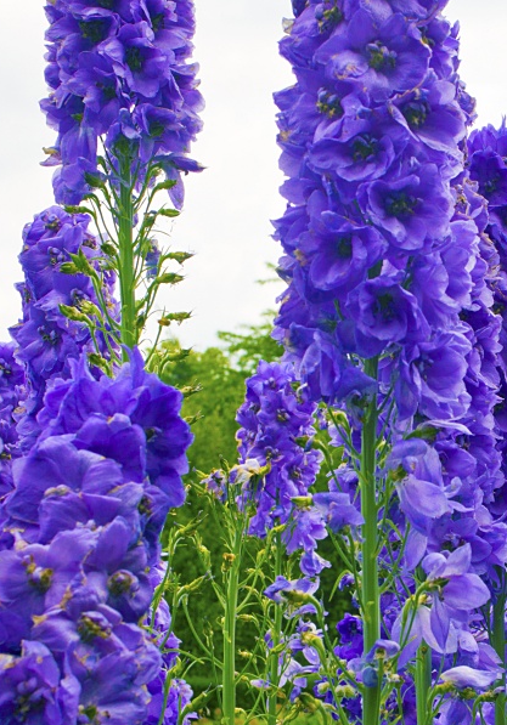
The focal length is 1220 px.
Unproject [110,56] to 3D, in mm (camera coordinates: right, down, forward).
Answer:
(-418, -893, 3586)

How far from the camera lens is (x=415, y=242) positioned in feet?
9.04

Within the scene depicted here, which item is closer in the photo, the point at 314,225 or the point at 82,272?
the point at 314,225

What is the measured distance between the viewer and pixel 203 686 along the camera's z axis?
10.9 meters

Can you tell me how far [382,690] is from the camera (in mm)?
2890

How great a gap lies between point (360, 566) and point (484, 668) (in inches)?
26.4

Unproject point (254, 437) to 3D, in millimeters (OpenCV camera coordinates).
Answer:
(5, 329, 5321)

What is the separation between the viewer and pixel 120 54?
360cm

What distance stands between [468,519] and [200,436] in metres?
10.1

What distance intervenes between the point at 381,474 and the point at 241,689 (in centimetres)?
716

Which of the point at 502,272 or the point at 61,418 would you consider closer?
the point at 61,418

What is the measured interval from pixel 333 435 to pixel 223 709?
1676mm

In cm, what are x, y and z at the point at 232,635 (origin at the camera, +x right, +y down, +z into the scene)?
(-8, 107, 474)

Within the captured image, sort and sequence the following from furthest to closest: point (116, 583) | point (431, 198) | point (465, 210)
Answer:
point (465, 210) → point (431, 198) → point (116, 583)

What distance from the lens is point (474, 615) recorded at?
3511 millimetres

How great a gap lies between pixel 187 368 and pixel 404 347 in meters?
16.1

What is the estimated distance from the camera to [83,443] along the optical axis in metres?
1.87

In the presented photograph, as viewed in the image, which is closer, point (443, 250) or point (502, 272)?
point (443, 250)

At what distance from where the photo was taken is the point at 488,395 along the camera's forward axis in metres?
3.40

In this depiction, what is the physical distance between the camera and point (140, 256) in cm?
366

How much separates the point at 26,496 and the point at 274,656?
8.36 ft

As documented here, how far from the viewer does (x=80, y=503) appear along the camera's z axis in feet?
5.91

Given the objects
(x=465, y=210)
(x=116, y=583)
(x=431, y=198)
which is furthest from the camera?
(x=465, y=210)
